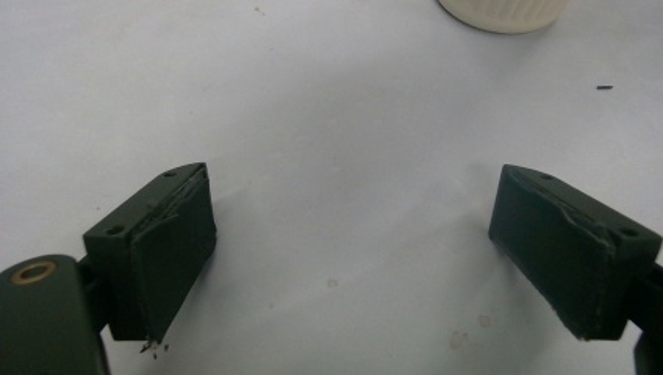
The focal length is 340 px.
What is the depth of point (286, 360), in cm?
8.8
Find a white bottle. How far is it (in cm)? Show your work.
Position in the image: (501, 16)
Opposite edges: (455, 16), (557, 16)
Size in pixels = 557 - 455 = 102 px
True size ≈ 4.0 cm
Distance = focal length × true size / size in pixels = 340 × 4.0 / 102 = 13.3 cm
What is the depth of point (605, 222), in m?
0.063
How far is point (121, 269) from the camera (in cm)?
6.0
